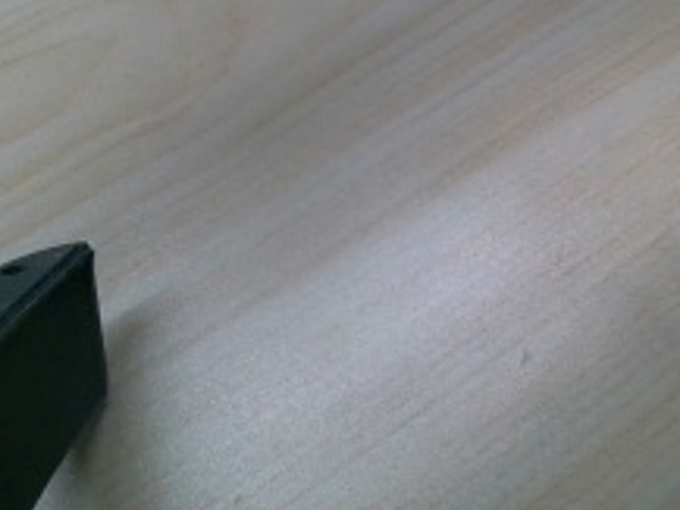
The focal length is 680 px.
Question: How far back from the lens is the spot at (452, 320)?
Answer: 4.2 in.

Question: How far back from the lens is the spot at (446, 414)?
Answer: 4.0 in.

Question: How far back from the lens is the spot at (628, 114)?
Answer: 4.9 in.

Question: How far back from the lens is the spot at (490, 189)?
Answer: 4.6 in.

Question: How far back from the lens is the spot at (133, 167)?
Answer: 4.7 in.

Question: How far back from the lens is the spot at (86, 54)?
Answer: 5.1 in.

